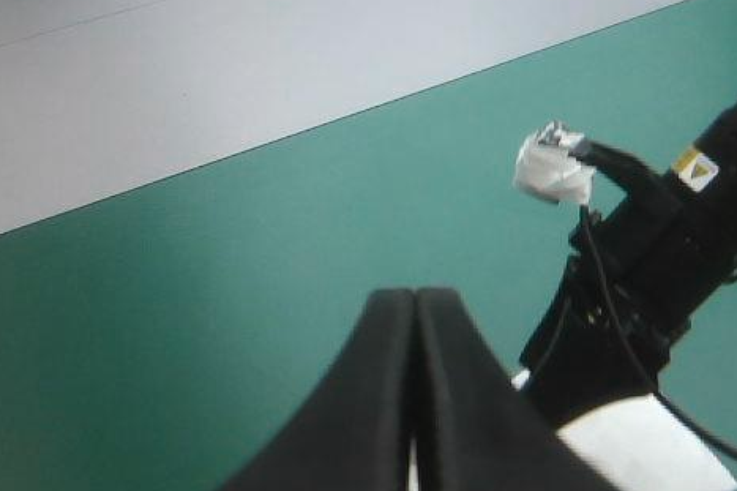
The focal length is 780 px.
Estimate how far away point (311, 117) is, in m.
2.11
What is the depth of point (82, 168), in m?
2.04
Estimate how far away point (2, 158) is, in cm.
208.0
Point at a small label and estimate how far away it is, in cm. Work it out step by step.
Position in the image: (696, 169)
Edges: (682, 155), (709, 182)
Size in pixels = √((709 − 682)² + (182 − 155)²) = 38 px
Real size ≈ 2.2 cm
Depth = focal length × real size ÷ size in pixels = 780 × 2.2 ÷ 38 = 45.2 cm
